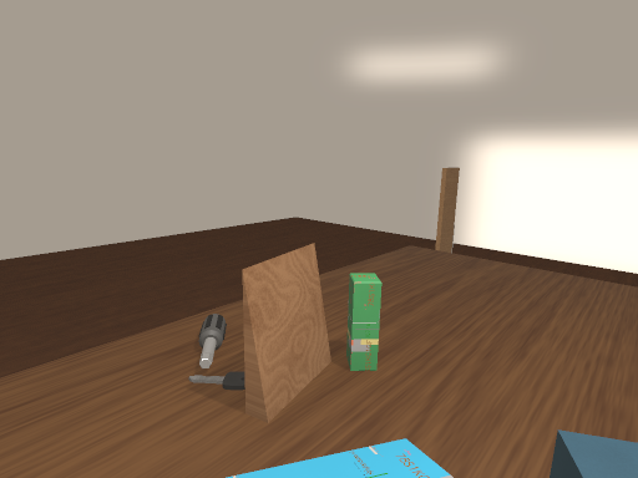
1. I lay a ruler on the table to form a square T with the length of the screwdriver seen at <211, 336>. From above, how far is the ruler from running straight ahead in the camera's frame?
~81 deg.
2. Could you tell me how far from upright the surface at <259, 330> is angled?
~10 deg.
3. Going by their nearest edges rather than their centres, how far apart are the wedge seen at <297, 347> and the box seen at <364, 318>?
~1.4 centimeters.
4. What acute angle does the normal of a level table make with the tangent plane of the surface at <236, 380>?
~88 deg.
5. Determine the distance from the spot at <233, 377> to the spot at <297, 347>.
~5.8 centimeters.
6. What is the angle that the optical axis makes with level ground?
~12 deg.
